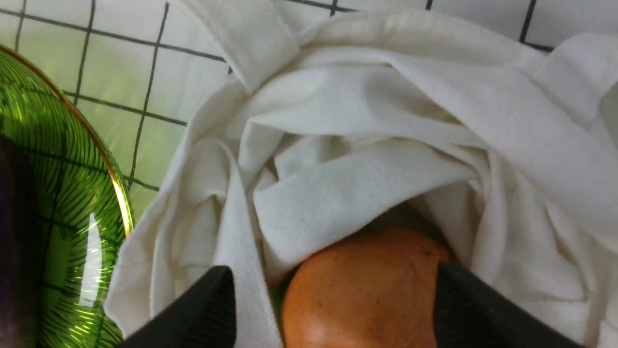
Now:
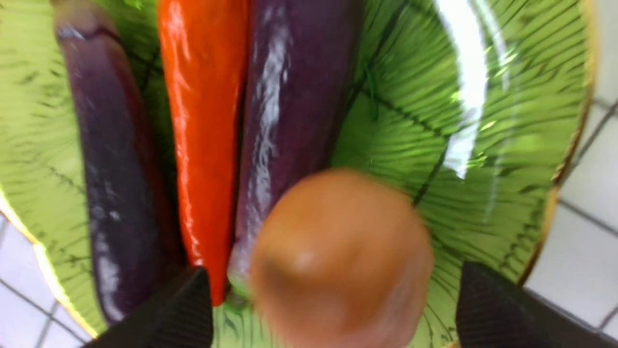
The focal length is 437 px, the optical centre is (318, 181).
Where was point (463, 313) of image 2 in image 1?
on the gripper
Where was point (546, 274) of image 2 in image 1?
hidden
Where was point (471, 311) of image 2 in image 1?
on the gripper
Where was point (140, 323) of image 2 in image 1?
on the gripper
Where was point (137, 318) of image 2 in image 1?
on the gripper
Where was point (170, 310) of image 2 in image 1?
on the gripper
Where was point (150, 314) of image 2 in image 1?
on the gripper
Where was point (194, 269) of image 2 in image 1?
on the gripper
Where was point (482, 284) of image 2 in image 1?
on the gripper
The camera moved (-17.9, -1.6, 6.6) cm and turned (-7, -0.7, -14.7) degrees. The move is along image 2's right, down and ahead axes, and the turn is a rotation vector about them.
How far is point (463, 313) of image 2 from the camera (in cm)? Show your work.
Same point in image 1: it moves with the camera, so can't triangulate
Depth ≈ 11.3 cm
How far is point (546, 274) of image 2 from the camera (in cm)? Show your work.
Same point in image 1: hidden, so can't triangulate
Depth ≈ 20.8 cm
